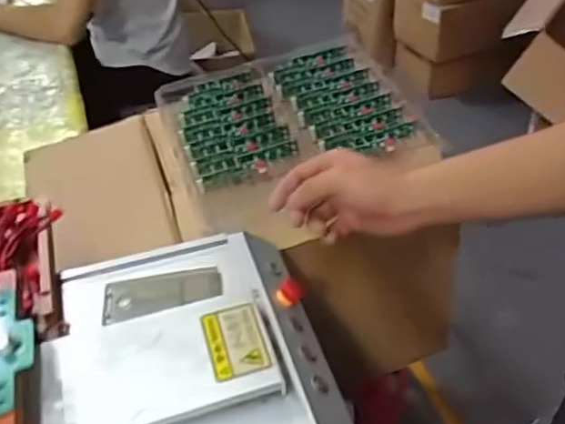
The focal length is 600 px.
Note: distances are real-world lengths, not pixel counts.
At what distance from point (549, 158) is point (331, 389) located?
0.295 meters

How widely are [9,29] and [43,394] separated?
1.225 metres

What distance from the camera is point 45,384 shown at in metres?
0.541

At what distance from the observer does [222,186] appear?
0.891 meters

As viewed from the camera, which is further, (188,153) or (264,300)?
(188,153)

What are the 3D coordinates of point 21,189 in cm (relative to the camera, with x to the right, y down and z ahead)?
(-41.9, -3.2, 103.6)

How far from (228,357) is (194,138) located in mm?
492

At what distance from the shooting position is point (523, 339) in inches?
65.47

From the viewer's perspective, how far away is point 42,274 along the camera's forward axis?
25.93 inches

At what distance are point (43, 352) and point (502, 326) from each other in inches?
55.76

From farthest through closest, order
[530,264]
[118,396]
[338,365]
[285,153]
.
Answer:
[530,264], [338,365], [285,153], [118,396]

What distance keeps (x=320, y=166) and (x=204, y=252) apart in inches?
8.11

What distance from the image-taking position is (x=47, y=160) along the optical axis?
3.451 ft

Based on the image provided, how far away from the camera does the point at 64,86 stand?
130.0 cm

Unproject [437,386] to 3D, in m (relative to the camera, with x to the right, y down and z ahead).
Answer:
(0.439, 0.494, 1.634)

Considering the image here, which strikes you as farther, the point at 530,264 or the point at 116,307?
the point at 530,264

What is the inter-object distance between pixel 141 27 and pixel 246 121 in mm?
877

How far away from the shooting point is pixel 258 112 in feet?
3.289

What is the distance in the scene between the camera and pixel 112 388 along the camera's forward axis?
1.761 feet

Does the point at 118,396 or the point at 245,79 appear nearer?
the point at 118,396

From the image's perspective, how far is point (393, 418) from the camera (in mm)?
1592

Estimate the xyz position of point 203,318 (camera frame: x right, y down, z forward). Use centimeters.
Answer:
(-7.5, 10.4, 58.8)

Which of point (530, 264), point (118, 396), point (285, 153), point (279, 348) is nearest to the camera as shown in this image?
point (118, 396)
